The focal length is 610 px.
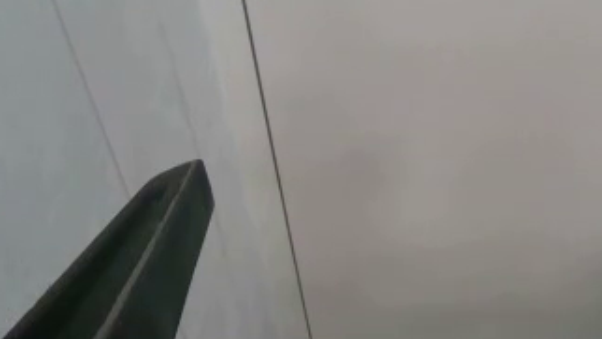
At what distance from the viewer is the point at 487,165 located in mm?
565

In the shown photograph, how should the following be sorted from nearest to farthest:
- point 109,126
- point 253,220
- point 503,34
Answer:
point 109,126, point 503,34, point 253,220

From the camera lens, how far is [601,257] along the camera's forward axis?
0.624m

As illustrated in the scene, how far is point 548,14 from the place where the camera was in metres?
0.475

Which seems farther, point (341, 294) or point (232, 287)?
point (341, 294)

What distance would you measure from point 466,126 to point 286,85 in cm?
16.4

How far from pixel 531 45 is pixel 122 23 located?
323mm

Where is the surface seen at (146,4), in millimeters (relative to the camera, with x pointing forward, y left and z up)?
(372, 86, 94)

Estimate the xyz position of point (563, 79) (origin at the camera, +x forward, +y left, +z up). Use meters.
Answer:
(0.507, -0.228, 0.078)

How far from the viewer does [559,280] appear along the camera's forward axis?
0.647 m

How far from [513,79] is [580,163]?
12.2cm

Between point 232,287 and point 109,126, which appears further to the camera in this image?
point 232,287

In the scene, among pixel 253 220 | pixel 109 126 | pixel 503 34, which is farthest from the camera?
pixel 253 220

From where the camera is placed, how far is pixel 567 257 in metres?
0.627

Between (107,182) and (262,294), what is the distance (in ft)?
1.157

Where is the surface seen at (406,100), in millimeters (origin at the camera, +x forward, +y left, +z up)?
(531, -93, 60)

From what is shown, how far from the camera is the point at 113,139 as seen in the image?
1.044ft

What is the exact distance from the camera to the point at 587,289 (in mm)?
654

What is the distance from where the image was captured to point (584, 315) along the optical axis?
0.681 meters

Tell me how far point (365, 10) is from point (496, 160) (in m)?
0.192

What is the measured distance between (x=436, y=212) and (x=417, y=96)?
0.135 metres

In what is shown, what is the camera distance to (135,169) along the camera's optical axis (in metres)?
0.342

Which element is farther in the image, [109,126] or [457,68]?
[457,68]
